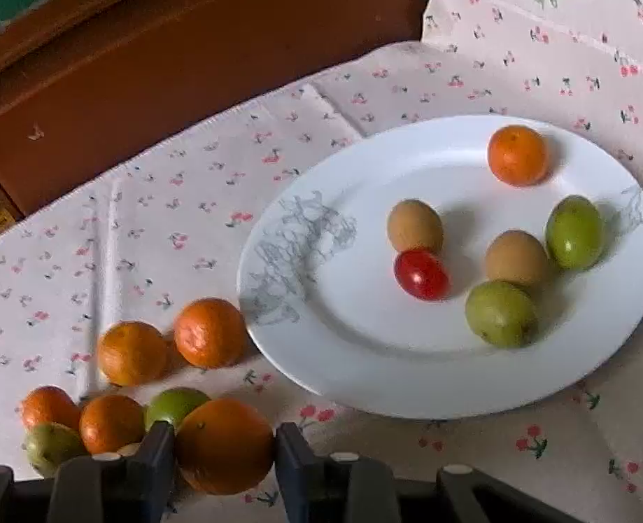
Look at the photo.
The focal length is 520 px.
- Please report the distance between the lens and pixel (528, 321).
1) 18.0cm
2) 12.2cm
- 1
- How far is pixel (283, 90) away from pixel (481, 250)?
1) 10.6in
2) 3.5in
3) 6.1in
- 1
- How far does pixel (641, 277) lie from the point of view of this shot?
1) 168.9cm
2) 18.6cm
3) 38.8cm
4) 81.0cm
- 2
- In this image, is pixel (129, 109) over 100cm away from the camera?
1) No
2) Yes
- 1
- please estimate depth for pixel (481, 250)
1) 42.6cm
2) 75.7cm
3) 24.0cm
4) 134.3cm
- 3
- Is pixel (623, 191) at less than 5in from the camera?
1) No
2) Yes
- 1
